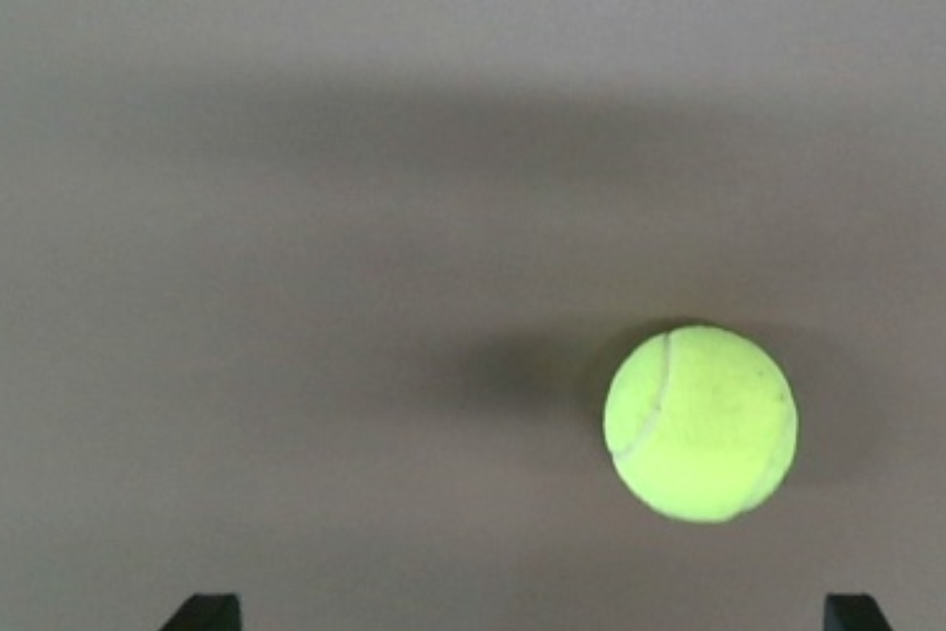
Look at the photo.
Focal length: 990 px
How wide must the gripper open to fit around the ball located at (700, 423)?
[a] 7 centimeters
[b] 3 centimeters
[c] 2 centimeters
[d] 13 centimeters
[a]
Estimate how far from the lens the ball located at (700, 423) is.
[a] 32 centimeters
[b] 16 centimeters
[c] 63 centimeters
[a]
